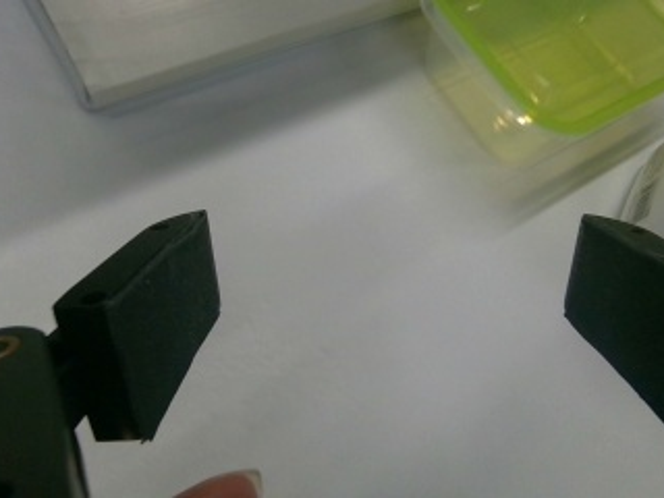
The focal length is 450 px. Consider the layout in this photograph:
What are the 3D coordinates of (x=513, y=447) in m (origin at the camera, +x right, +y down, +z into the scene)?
(0.074, 0.081, 0.178)

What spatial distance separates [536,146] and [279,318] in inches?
6.67

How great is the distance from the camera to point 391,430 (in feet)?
0.574

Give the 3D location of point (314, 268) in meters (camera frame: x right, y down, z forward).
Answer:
(-0.007, 0.009, 0.197)

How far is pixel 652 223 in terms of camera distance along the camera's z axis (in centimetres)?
18.8

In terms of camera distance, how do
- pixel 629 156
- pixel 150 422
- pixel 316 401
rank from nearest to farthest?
1. pixel 150 422
2. pixel 316 401
3. pixel 629 156

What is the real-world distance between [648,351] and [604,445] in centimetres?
13.7

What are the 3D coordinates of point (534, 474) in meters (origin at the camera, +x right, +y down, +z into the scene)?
(0.082, 0.091, 0.175)

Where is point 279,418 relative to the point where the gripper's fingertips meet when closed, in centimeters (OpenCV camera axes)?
(-3.8, 5.8, 6.0)

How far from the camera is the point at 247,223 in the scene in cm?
20.1

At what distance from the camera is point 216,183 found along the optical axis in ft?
0.680

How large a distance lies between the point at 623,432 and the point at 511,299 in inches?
2.89

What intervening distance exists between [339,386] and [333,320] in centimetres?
2.7

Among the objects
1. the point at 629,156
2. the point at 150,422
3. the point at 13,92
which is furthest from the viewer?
the point at 629,156

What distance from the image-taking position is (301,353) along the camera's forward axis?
182 mm

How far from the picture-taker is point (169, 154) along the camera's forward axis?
210 millimetres

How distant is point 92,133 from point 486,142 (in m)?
0.194

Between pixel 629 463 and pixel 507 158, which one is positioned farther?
pixel 507 158

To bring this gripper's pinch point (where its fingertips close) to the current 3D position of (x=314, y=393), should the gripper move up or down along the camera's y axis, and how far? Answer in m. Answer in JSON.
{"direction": "down", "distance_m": 0.050}

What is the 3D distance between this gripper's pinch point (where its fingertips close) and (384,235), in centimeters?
9.8

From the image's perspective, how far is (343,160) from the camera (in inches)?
8.73

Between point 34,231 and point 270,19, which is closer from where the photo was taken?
point 34,231

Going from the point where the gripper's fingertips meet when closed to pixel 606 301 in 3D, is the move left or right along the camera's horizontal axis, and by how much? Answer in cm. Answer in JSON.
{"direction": "right", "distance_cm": 3.8}

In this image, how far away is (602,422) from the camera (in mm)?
188

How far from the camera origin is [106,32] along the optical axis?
0.214 metres

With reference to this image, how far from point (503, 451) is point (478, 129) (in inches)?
6.34
